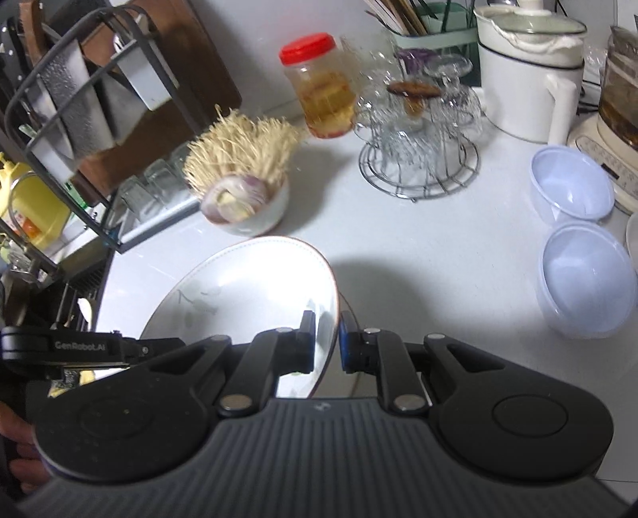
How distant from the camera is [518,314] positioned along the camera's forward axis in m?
0.233

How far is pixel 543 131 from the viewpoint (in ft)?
1.043

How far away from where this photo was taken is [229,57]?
0.431m

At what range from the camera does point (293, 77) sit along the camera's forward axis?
0.420 m

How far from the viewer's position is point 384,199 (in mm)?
368

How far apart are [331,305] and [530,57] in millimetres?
382

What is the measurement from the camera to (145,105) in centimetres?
34.5

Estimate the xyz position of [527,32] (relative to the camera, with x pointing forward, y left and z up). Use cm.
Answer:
(22.3, -25.1, 26.0)

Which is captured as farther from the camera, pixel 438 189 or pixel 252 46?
pixel 252 46

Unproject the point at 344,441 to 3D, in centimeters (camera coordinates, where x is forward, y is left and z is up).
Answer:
(4.5, -0.4, -3.6)

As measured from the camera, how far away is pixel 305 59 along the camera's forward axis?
0.388 metres

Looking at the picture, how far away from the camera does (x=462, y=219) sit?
1.033 ft

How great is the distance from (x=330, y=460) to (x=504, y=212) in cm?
34.6

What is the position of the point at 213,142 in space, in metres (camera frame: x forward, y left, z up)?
(0.355, 0.144, 0.135)

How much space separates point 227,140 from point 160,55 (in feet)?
0.555

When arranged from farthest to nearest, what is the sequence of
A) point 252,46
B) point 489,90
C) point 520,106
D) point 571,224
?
1. point 252,46
2. point 489,90
3. point 520,106
4. point 571,224

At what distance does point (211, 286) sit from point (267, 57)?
42.9 cm

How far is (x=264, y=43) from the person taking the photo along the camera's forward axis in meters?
0.425

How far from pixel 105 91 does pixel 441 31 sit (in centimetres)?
51.8

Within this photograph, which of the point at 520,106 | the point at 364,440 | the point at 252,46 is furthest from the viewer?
the point at 252,46

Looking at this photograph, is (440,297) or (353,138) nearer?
(440,297)

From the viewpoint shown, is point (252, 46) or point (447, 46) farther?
point (252, 46)

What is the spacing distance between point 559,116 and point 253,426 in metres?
0.412
